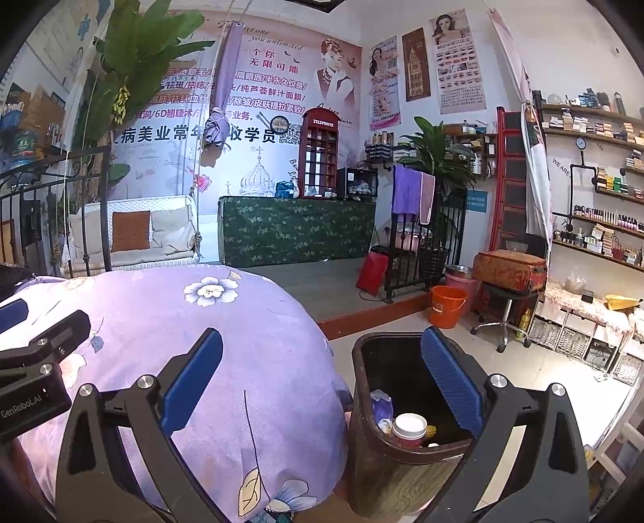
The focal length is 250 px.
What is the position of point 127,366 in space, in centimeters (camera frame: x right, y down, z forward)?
(-27.5, 14.8, 24.4)

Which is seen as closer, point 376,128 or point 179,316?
point 179,316

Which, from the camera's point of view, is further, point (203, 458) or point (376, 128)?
point (376, 128)

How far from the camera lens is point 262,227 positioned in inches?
103.70

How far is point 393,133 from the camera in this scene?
2.934m

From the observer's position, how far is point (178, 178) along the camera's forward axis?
2.437 meters

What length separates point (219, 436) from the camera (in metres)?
0.188

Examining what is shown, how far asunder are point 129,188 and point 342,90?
3.287 metres

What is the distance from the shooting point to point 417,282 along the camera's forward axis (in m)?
2.005

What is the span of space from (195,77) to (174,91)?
32.7 cm

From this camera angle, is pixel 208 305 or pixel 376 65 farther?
pixel 376 65

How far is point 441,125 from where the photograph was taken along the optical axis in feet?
6.892

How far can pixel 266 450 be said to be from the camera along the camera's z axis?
19.5 cm

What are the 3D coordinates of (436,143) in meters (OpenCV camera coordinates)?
(1.093, -1.129, 2.028)

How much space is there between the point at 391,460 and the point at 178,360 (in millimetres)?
275

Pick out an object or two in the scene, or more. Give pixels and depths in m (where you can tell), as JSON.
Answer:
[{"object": "patterned case", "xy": [509, 274], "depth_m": 1.292}, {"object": "paper cup", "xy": [409, 429], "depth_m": 0.359}, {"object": "orange bucket", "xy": [447, 306], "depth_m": 1.676}, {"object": "crumpled bluish wrapper", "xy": [380, 406], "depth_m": 0.473}, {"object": "purple flowered bed", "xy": [261, 355], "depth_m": 0.329}, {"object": "dark trash bin", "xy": [387, 475]}]

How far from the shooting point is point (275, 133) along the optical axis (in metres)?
2.894

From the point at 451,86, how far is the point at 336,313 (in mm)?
2766
